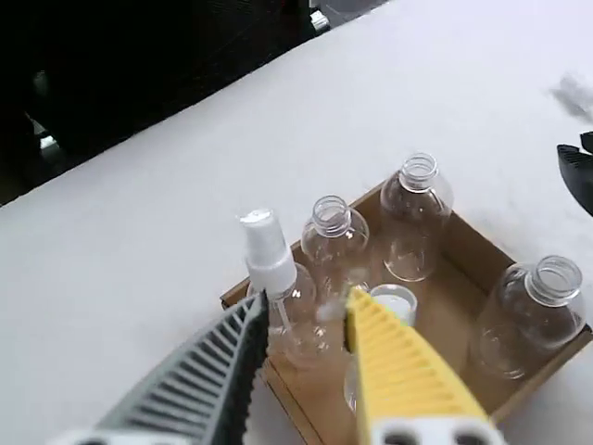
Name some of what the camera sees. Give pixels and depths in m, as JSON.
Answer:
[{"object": "sprayer-topped bottle", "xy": [279, 279], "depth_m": 0.197}]

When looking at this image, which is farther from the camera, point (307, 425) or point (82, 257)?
point (82, 257)

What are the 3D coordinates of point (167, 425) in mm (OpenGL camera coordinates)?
(-24, -38, -78)

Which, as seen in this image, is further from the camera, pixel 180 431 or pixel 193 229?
pixel 193 229

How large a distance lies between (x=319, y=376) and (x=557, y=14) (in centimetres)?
47.2

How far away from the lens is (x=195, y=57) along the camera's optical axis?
1.860ft

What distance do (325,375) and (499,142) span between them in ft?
0.829

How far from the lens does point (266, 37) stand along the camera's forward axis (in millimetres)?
608

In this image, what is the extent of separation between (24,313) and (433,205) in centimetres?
35.0

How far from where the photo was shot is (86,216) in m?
0.416

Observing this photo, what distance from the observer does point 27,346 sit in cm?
34.6

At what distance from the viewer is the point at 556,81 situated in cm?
40.5

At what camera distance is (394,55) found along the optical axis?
0.475 metres

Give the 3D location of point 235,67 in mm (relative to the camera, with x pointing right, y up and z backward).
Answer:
(-90, 228, -613)

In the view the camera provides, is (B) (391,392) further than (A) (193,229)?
No

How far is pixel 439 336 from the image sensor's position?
29.4cm

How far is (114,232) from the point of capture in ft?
1.307

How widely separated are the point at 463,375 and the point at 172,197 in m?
0.296
